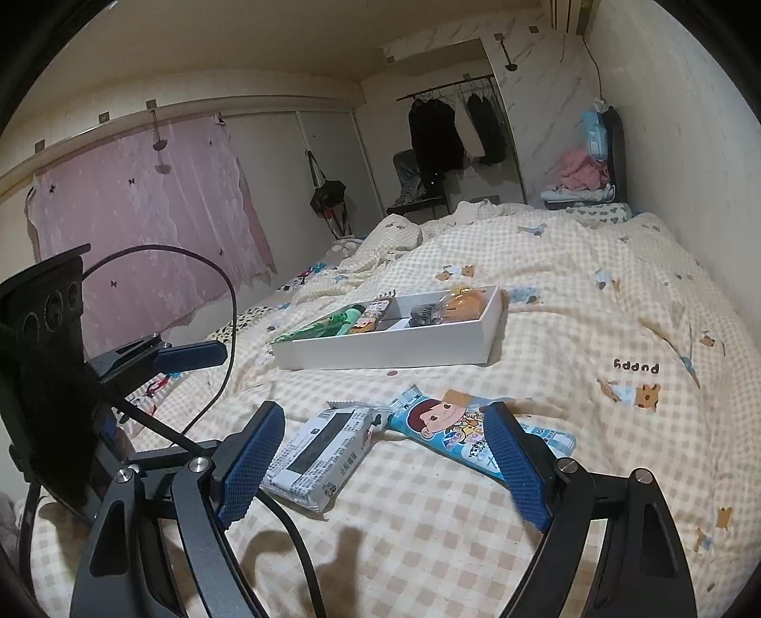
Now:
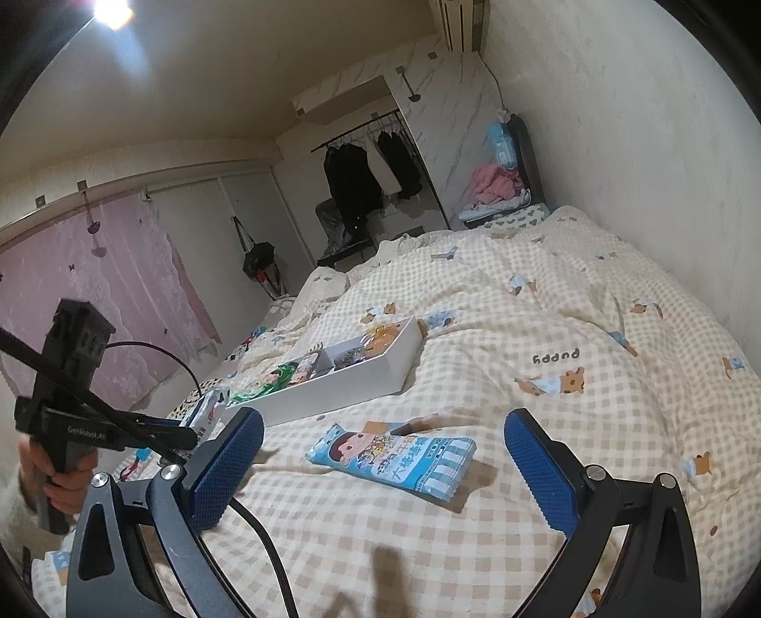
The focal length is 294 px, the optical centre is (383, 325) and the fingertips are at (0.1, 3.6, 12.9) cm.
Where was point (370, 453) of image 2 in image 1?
[461, 430]
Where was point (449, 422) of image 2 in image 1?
[541, 410]
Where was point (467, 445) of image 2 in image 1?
[570, 442]
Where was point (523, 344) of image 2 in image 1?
[607, 344]
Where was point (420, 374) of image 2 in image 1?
[507, 349]
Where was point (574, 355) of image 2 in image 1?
[653, 370]
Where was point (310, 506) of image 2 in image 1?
[381, 479]
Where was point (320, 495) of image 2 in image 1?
[394, 468]
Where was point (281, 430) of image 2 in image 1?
[345, 379]
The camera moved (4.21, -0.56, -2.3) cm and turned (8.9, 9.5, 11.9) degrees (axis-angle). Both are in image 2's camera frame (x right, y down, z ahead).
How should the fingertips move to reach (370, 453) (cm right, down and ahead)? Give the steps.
In image 1: (461, 430)
Lens distortion: too large to triangulate
Depth by eye ≈ 18.1 cm
Right of the camera ≈ -0.8 cm
Down from the camera ≈ 8.4 cm
Offset = (right, down, depth) − fingertips = (-0.8, 8.4, 18.1) − (0.1, 3.6, 12.9) = (-0.9, 4.8, 5.2) cm
Between the fingers? no
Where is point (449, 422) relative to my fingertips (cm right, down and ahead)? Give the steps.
In image 1: (541, 410)
Lens distortion: too large to triangulate
Depth by eye ≈ 20.4 cm
Right of the camera ≈ 4.9 cm
Down from the camera ≈ 7.1 cm
Offset = (right, down, depth) − fingertips = (4.9, 7.1, 20.4) − (0.1, 3.6, 12.9) = (4.8, 3.5, 7.5) cm
Between the fingers? no
